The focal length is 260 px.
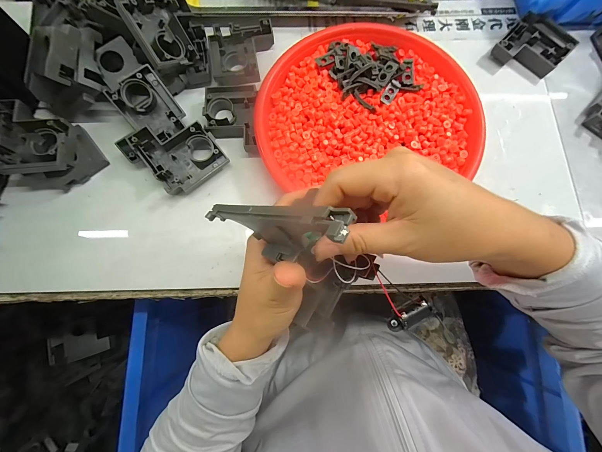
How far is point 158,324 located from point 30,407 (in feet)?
1.34

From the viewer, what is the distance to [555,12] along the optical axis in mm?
342

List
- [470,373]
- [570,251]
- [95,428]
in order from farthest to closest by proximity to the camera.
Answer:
1. [95,428]
2. [470,373]
3. [570,251]

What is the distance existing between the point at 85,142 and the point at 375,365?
39.6 centimetres

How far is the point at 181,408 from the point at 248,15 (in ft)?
1.47

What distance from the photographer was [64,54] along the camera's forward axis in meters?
0.27

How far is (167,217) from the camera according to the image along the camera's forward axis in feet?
0.97

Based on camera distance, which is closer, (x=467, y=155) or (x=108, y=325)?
(x=467, y=155)

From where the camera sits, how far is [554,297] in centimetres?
18.5

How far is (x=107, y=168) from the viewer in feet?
1.02

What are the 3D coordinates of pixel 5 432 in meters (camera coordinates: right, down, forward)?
(-0.554, 0.386, 0.485)

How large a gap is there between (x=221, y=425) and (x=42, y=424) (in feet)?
1.86

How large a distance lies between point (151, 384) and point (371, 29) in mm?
562

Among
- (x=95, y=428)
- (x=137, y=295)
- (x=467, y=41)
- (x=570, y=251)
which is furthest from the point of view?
(x=95, y=428)

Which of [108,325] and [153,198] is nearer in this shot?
[153,198]

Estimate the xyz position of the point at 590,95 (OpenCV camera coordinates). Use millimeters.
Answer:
(375, -169, 335)

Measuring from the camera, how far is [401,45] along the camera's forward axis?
0.33 metres

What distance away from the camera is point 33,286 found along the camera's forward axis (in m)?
0.28

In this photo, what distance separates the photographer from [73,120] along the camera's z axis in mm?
324

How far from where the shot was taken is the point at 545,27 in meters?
0.34

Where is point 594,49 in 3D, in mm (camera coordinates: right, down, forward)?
(399, -240, 352)

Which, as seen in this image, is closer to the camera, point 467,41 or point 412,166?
point 412,166

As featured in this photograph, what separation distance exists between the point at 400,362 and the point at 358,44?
369mm
